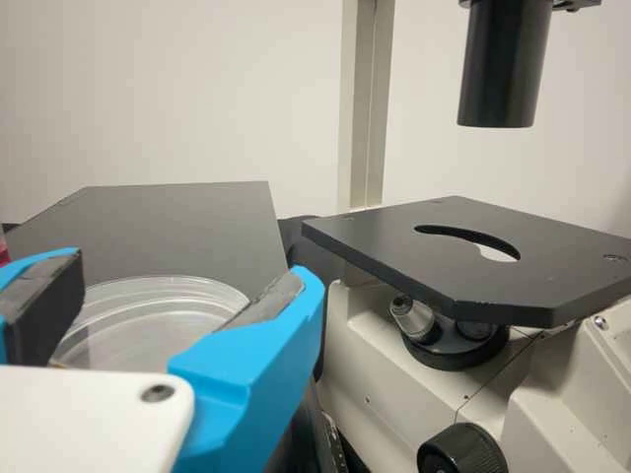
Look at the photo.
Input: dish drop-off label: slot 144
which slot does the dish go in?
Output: slot 144
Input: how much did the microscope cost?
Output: can't tell from the photo
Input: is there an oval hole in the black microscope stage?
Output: yes, there is
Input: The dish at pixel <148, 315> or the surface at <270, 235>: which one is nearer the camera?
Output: the dish at pixel <148, 315>
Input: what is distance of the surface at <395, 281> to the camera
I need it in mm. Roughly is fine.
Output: roughly 253 mm
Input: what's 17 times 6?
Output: 102
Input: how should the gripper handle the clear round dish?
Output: Grip it lightly by the sides and keep it level so it doesn't crack or tip.
